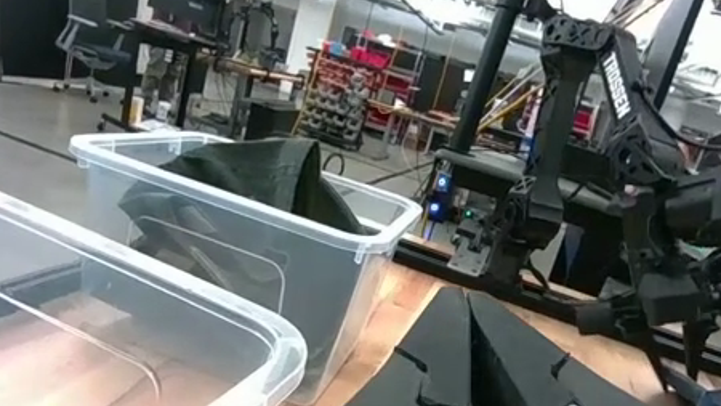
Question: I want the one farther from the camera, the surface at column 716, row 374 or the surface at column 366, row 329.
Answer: the surface at column 716, row 374

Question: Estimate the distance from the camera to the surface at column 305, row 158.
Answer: around 0.508 meters

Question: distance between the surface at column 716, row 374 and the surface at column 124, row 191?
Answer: around 0.768 meters

